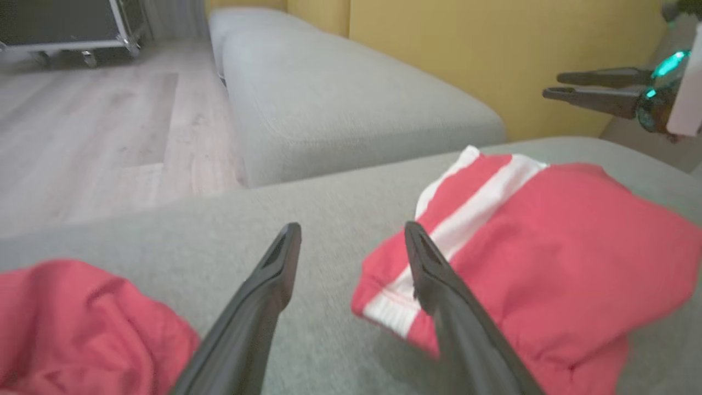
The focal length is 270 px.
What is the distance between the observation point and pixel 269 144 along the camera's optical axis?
46.4 cm

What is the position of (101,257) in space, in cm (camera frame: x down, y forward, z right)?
(3.3, 17.8, -17.2)

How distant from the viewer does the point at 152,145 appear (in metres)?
1.002

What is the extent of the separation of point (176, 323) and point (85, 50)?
8.103 feet

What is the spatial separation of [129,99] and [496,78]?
164.9 centimetres

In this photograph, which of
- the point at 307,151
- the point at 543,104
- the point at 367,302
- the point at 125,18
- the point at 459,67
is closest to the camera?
the point at 367,302

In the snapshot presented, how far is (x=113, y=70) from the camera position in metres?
1.656

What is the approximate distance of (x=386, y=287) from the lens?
0.410ft

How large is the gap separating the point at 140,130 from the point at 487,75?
1291 millimetres

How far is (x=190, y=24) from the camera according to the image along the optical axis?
2513 mm

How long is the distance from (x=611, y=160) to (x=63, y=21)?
2.593 m

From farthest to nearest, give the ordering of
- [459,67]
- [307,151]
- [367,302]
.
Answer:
1. [459,67]
2. [307,151]
3. [367,302]

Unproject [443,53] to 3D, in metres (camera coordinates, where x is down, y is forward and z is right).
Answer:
(-0.474, 0.801, 0.281)

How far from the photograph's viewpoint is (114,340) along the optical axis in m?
0.123

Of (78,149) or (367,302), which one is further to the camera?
(78,149)

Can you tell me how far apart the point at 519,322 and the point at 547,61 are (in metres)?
0.668

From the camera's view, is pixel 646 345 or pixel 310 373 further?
pixel 646 345

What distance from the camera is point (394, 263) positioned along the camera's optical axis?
0.135 m

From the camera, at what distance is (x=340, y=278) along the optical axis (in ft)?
0.584

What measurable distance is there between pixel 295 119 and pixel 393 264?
0.398 metres

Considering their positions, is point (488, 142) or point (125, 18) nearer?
point (488, 142)

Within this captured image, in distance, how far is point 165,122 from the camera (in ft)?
3.794

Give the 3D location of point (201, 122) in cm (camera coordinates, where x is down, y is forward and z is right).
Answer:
(-38.9, 117.8, -66.5)
